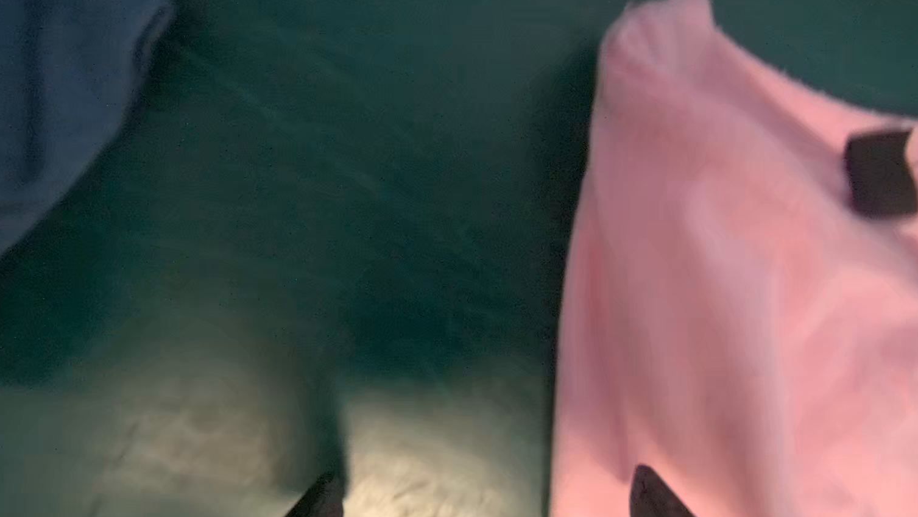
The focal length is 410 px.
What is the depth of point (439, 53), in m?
0.087
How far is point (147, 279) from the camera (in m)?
0.084
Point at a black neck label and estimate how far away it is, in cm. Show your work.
Location: (882, 173)
Edges: (875, 131), (887, 219)
Size in pixels = √((887 - 875)² + (219 - 131)²) = 89 px
Physical size ≈ 2.3 cm
Distance = focal length × physical size / size in pixels = 410 × 2.3 / 89 = 10.6 cm
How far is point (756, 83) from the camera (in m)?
0.103
